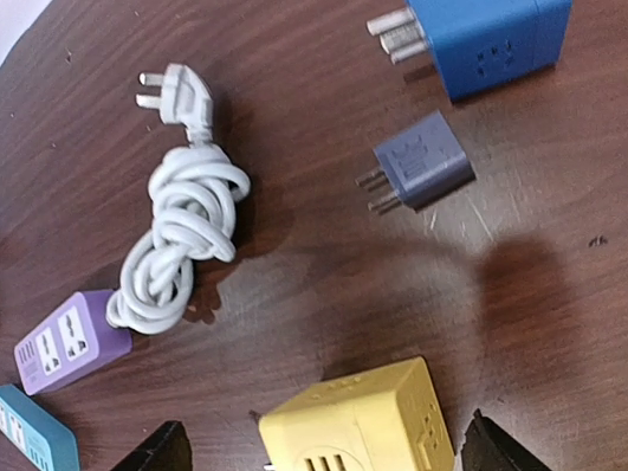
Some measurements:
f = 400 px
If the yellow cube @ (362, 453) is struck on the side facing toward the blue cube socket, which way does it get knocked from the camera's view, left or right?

Left

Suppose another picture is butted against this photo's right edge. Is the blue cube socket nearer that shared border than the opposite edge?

Yes

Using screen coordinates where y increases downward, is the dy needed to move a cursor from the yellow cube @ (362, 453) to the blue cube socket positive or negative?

Negative

